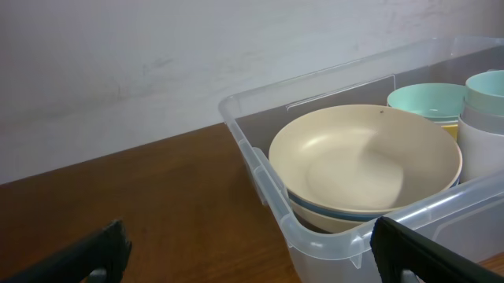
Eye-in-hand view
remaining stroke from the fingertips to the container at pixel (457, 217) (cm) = 4.4
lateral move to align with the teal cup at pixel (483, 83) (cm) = 24.3 right
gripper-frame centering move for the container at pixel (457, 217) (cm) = 12.2 right / 3.4 down
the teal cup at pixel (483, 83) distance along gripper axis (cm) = 19.6
